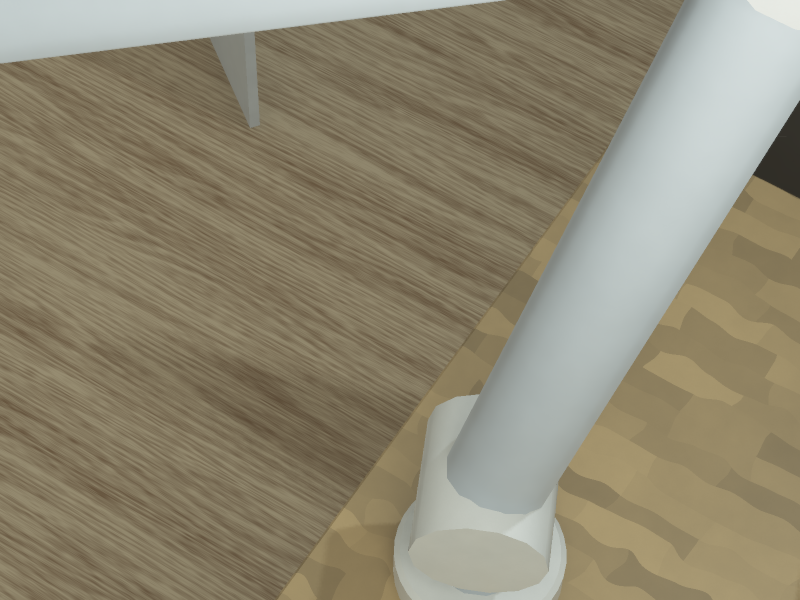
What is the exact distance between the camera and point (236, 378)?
263.9cm

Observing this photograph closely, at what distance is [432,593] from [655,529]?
0.585 feet

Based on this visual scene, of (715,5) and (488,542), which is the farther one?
(488,542)

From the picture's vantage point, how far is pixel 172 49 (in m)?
2.921

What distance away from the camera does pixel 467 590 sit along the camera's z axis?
1438 mm

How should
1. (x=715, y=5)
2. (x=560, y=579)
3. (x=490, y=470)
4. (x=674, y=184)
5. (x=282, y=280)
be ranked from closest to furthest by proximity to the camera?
(x=715, y=5) < (x=674, y=184) < (x=490, y=470) < (x=560, y=579) < (x=282, y=280)

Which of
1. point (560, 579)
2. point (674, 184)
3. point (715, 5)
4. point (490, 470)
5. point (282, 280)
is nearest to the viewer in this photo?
point (715, 5)

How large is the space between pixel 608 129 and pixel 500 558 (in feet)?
5.159

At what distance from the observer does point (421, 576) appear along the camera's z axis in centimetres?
144.8

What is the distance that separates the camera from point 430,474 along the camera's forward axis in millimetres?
1370

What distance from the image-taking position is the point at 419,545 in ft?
4.449

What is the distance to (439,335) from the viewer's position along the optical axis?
267.9cm

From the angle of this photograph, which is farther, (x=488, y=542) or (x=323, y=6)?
(x=488, y=542)

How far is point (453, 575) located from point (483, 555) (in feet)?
0.131

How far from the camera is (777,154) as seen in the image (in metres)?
1.997

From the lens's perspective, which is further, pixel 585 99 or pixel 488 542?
pixel 585 99

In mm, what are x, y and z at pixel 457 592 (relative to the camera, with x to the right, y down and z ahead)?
(39, 200, 1442)

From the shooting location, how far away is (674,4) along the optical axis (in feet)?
9.787

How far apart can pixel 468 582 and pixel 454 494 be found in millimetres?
79

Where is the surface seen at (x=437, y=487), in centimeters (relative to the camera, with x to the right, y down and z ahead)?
(2.4, 12.0, 135.7)

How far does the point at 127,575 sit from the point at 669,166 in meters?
1.592

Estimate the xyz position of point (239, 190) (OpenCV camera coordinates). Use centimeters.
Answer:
(-21.2, -14.5, 279.4)

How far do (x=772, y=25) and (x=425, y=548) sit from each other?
21.35 inches
